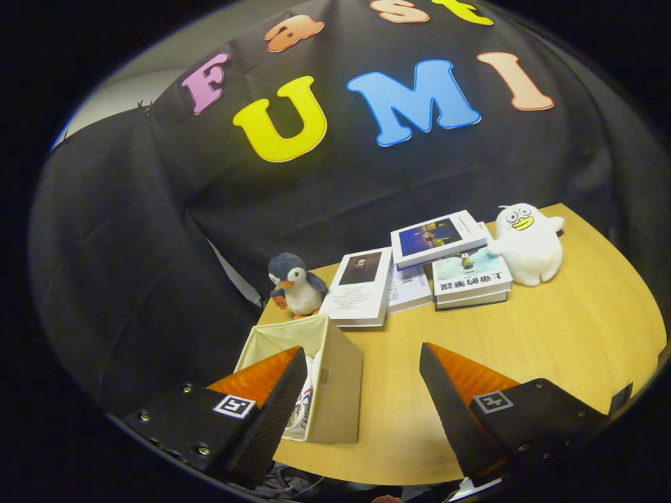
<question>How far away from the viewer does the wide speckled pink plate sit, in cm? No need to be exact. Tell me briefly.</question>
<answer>I don't see any wide speckled pink plate in this image.</answer>
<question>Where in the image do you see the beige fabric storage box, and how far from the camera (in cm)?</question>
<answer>(334, 377), 32 cm</answer>
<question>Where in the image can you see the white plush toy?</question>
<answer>(528, 242)</answer>
